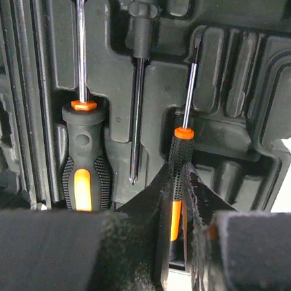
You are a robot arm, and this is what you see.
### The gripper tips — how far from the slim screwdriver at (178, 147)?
0.6 inches, roughly.

